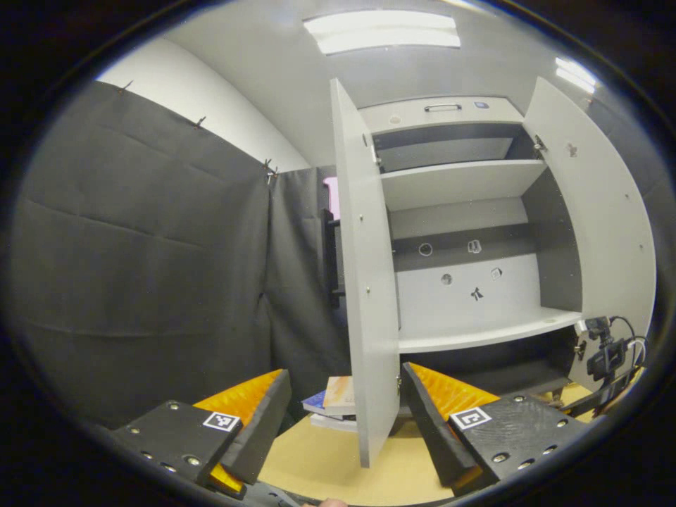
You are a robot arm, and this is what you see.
### Tell me how far into the scene the cabinet @ (x=465, y=232) sits, measured from the camera.
approx. 683 millimeters

### I want to know how far the spot at pixel (x=481, y=118) is from the camera.
approx. 435 millimeters

### What is the depth value of the spot at pixel (x=526, y=250)?
approx. 548 millimeters

### How far is it from the cabinet @ (x=465, y=232) over to the spot at pixel (x=526, y=250)?
approx. 236 millimeters

### the depth at the spot at pixel (x=214, y=146)?
approx. 1027 millimeters

### What's the additional depth of the spot at pixel (x=293, y=293) compared with the spot at pixel (x=343, y=174)?
approx. 961 millimeters

### Give me the range from the camera to the spot at pixel (x=160, y=270).
approx. 685 millimeters

